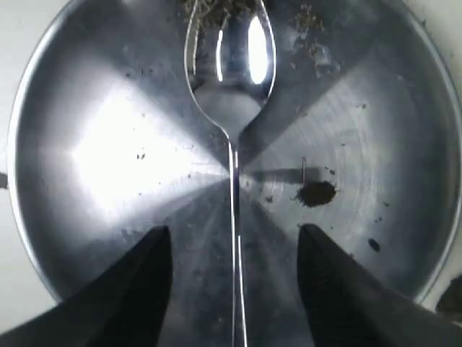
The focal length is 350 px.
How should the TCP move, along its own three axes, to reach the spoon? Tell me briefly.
It's 0.2 centimetres left, 6.2 centimetres up and 4.9 centimetres forward.
